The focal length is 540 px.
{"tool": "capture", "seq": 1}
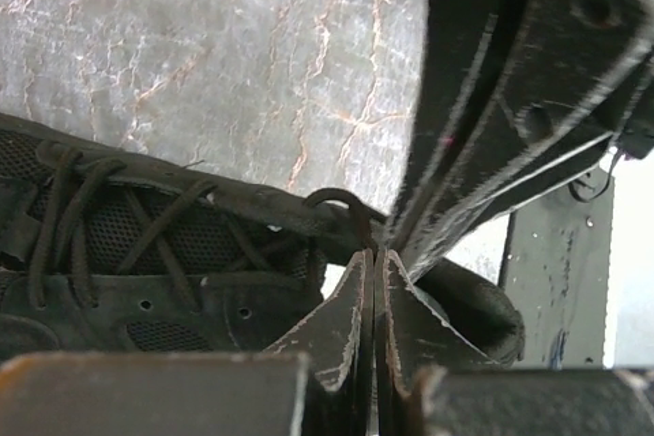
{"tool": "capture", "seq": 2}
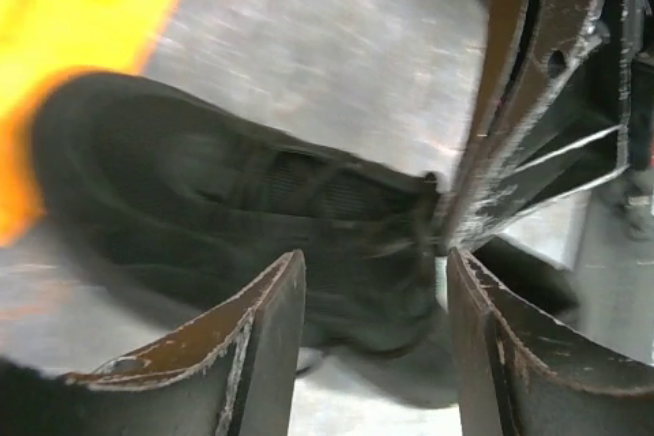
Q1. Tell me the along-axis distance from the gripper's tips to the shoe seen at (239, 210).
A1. Roughly 57 mm

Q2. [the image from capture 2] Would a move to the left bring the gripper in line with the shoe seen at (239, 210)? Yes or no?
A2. Yes

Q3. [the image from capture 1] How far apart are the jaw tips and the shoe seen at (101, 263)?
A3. Roughly 86 mm

